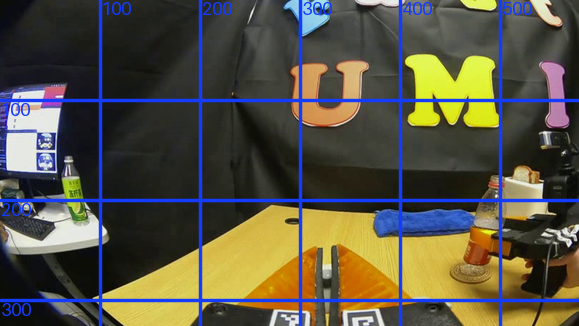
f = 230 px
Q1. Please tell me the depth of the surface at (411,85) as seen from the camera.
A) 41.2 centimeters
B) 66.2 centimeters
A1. B) 66.2 centimeters

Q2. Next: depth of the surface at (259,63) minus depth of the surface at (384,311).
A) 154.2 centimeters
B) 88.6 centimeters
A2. B) 88.6 centimeters

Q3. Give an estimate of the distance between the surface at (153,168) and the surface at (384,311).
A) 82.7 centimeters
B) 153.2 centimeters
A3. A) 82.7 centimeters

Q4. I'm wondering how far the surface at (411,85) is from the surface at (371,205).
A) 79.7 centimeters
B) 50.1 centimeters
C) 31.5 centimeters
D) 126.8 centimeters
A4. B) 50.1 centimeters

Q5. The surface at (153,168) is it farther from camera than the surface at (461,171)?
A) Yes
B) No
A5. A) Yes

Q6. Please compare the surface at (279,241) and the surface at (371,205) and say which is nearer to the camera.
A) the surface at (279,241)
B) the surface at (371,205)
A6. A) the surface at (279,241)

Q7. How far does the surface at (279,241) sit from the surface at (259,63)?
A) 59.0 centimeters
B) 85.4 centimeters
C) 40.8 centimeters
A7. B) 85.4 centimeters

